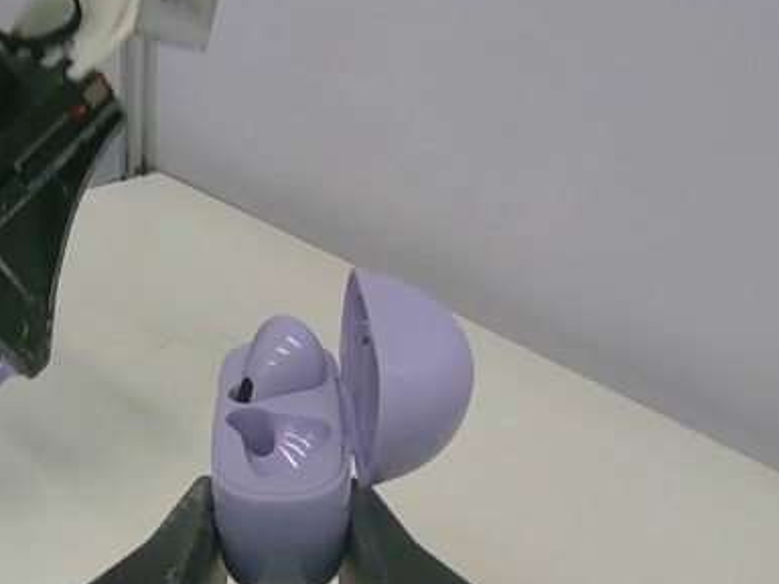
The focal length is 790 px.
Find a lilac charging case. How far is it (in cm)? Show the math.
Pixel: (386, 408)
Opposite edges: (219, 538), (427, 294)
Apparent size = sqrt((427 - 219)**2 + (538 - 294)**2) = 321 px
Real size ~ 4.7 cm
Depth = focal length * real size / apparent size = 790 * 4.7 / 321 = 11.6 cm
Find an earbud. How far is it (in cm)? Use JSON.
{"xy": [287, 357], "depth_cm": 12.7}
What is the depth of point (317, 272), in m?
0.73
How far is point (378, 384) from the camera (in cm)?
10.9
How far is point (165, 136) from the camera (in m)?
0.90
